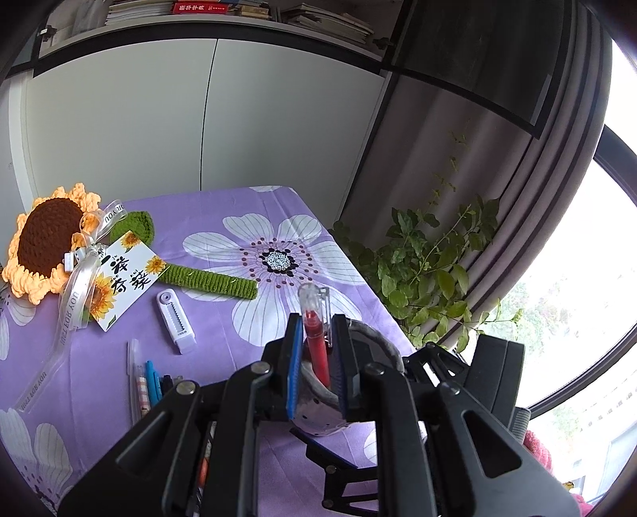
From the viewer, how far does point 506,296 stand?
596mm

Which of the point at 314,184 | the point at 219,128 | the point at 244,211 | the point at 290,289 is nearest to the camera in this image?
the point at 290,289

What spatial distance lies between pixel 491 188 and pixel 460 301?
1.054 ft

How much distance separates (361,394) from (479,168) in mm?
692

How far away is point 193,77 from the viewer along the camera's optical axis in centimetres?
38.4

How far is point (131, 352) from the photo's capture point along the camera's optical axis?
0.589ft

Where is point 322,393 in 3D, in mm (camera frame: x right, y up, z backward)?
(2, -78, -127)

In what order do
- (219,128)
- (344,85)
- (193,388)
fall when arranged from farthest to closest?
(344,85) → (219,128) → (193,388)

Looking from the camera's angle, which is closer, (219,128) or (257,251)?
(257,251)

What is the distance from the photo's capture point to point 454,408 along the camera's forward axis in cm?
5.8

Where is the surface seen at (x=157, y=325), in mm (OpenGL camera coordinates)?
(-174, -71, -215)

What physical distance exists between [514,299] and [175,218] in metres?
0.91

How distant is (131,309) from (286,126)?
0.60m

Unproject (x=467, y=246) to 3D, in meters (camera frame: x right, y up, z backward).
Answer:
(0.399, 0.036, -0.572)

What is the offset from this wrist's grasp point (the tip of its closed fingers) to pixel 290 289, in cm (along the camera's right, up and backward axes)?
(-3.7, -0.3, -17.7)

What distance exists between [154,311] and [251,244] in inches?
6.74

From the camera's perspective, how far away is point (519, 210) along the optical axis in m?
0.46

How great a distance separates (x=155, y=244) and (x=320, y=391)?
302 millimetres

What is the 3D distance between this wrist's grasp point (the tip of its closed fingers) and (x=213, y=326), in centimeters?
16.1

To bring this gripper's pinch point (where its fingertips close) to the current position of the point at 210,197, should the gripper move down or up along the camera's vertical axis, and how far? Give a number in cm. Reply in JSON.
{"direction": "up", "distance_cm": 14.9}

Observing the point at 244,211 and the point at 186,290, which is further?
the point at 244,211

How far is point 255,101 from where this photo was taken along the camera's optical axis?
0.51m

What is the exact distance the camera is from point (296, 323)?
0.373 ft

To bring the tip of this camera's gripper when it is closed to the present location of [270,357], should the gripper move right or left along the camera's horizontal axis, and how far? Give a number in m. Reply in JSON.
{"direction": "left", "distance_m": 0.020}

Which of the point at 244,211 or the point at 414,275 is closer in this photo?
the point at 244,211

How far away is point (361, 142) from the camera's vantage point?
2.537ft

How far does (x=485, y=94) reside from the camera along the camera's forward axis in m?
0.39
